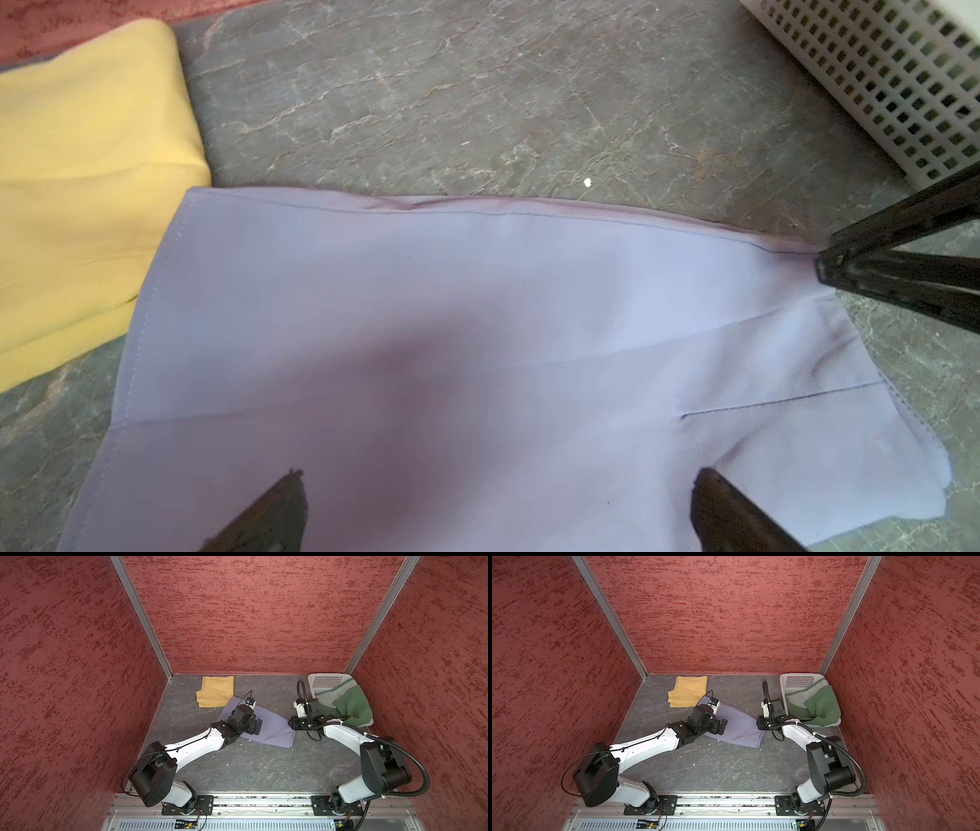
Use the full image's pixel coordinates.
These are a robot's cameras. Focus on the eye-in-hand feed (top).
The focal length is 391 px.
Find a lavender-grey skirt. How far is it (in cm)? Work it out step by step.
Location: (459, 317)
Endpoints: (112, 403), (907, 403)
Size in the image = 907 - 112 = 795 px
Actual size ≈ 46.1 cm
Distance from the camera = focal length · actual size / size in the image = 391 · 46.1 / 795 = 22.7 cm
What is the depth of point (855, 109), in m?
0.31
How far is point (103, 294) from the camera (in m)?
0.21
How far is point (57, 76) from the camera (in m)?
0.28
